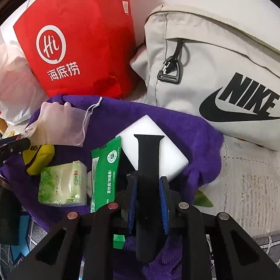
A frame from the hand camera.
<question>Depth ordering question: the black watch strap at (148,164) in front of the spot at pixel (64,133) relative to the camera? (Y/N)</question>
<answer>Y</answer>
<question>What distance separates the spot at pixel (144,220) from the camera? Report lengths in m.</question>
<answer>I'd say 0.102 m.</answer>
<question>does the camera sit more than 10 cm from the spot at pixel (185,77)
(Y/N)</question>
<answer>Y</answer>
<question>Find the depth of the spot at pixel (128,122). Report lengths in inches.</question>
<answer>Looks like 8.0 in.</answer>
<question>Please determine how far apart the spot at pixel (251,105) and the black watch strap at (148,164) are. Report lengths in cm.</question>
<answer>About 15.1 cm.</answer>
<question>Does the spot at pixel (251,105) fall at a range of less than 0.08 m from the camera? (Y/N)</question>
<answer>N</answer>
